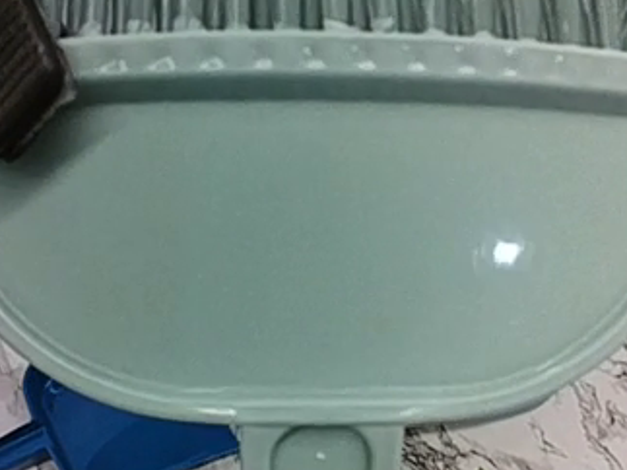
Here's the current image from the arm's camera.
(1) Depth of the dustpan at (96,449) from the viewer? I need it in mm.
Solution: 402 mm
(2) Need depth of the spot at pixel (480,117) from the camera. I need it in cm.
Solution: 8.5 cm
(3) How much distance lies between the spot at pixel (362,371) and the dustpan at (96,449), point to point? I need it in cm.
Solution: 36.7 cm
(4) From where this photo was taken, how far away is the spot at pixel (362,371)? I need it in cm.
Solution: 8.8 cm
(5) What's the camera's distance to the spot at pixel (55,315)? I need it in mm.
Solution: 86 mm
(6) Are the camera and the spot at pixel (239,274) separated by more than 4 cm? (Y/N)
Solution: Y
